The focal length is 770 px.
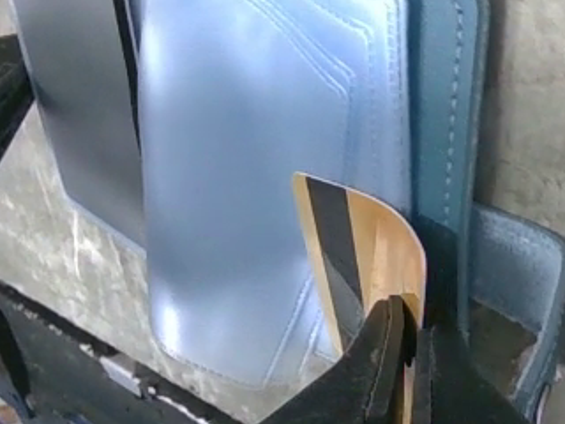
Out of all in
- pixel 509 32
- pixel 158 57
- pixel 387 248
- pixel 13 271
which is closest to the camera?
pixel 509 32

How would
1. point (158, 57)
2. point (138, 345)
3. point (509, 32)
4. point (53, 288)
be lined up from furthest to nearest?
1. point (53, 288)
2. point (138, 345)
3. point (158, 57)
4. point (509, 32)

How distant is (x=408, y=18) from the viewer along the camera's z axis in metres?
0.121

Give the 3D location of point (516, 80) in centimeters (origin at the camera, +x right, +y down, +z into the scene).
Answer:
(3.7, -2.1, 11.7)

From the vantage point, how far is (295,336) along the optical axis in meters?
0.183

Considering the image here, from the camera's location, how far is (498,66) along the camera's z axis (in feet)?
0.390

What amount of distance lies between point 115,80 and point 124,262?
0.099 m

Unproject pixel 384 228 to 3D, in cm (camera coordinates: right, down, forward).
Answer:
(1.9, 0.3, 14.2)

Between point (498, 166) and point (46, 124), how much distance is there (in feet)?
0.483

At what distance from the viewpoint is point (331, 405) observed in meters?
0.091

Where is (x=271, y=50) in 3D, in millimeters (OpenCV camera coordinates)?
(-1, -30, 145)

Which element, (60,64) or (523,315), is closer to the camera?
(523,315)

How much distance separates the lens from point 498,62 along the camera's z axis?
0.389ft

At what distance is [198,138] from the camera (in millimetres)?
170

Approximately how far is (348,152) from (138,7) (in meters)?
0.058

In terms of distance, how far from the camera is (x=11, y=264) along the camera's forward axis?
375 mm

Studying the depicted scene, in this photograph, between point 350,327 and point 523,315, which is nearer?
point 523,315

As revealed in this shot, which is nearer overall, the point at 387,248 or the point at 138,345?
the point at 387,248

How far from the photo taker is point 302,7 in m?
0.135

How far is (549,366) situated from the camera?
0.427ft

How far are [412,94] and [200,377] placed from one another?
0.170 metres

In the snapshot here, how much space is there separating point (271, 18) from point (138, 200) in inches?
3.29

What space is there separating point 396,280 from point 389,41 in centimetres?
4.4
